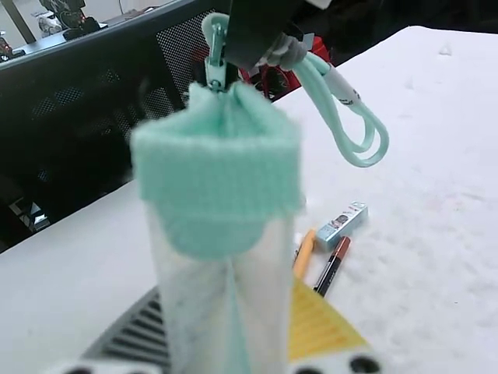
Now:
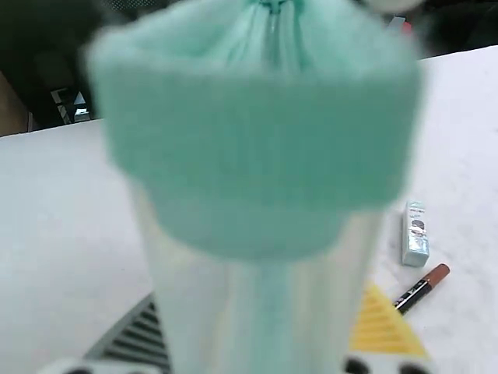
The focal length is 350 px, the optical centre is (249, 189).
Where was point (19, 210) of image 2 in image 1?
[11, 344]
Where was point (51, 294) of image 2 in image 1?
out of view
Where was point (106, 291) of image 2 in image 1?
out of view
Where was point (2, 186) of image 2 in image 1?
out of view
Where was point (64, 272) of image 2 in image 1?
out of view
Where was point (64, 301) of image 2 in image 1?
out of view
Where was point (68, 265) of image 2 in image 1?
out of view
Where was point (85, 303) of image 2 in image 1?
out of view
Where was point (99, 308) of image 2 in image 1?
out of view
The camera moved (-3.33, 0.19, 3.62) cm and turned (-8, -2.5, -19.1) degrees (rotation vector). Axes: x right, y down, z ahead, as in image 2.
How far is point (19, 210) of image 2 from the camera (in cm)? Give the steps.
In image 1: (11, 344)
Lens distortion: small
Corrected for the turn = (11, 344) rotated by (8, 2.5, 19.1) degrees = (13, 209)
Disparity in x = 13 - 19 = -6 px, too small to triangulate
Depth by eye ≈ 34.2 cm
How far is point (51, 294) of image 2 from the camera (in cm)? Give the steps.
In image 1: out of view, so can't triangulate
Depth by eye ≈ 27.2 cm
